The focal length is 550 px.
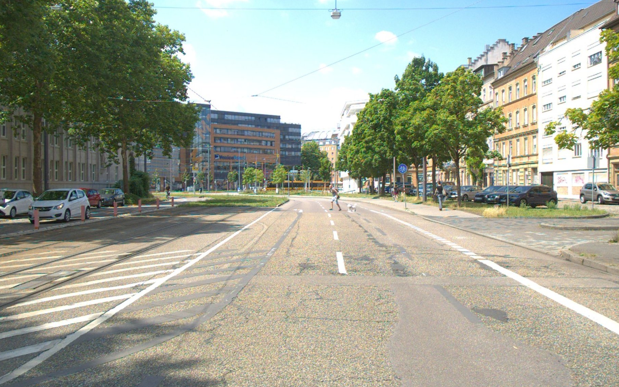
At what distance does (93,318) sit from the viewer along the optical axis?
254 inches

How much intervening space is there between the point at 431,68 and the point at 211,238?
3257 centimetres

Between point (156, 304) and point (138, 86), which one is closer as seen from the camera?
point (156, 304)

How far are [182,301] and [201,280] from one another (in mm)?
1832

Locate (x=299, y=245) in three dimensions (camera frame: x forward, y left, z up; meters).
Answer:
(14.91, 0.26, -1.34)

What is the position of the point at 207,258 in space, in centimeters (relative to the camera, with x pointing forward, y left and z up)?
(1223, 226, -137)

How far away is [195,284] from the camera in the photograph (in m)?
8.73

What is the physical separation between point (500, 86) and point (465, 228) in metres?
56.7

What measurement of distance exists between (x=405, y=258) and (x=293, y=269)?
10.0ft

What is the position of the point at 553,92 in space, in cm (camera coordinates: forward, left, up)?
(5825, -2599, 1022)

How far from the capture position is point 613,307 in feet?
24.4

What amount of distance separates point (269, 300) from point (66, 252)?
7978 mm

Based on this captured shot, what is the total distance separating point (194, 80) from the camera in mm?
55059

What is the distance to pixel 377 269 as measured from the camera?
10775 millimetres

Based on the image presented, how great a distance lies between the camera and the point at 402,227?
21874 millimetres

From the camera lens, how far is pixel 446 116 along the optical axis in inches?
1323

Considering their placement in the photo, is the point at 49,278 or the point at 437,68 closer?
the point at 49,278

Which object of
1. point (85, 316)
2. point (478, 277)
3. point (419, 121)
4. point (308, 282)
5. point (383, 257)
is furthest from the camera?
point (419, 121)

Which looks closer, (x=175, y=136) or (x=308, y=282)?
(x=308, y=282)

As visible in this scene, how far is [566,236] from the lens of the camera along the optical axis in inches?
711

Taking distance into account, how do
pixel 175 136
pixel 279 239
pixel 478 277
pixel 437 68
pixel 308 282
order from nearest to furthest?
pixel 308 282, pixel 478 277, pixel 279 239, pixel 437 68, pixel 175 136

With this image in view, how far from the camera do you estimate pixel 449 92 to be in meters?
34.6

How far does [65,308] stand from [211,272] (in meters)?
3.46
